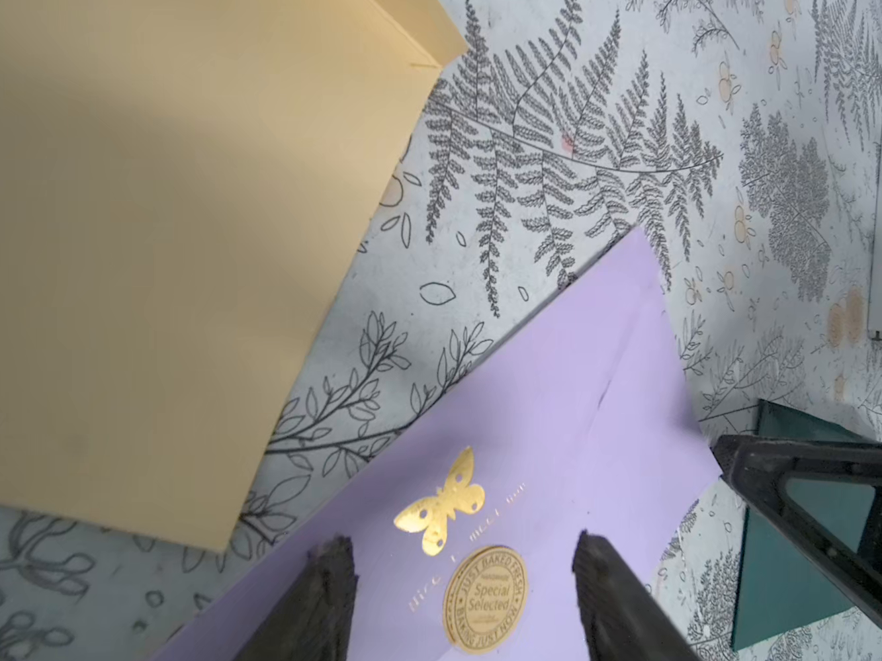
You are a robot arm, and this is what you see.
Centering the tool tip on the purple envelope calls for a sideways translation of 4 cm to the right.
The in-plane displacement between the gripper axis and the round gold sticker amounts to 1 cm to the right and 3 cm down.
